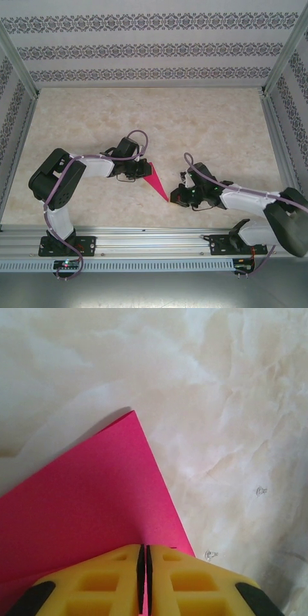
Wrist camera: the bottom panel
Which way is the pink sheet located at <82, 500> from the fingertips, left or right, and how far?
=> Left: 1.8 cm.
Where is the pink sheet located at <82, 500> vertically relative to where my hand is pointing, in the wrist camera image?
a. up: 3.0 cm
b. down: 3.0 cm
=> a.
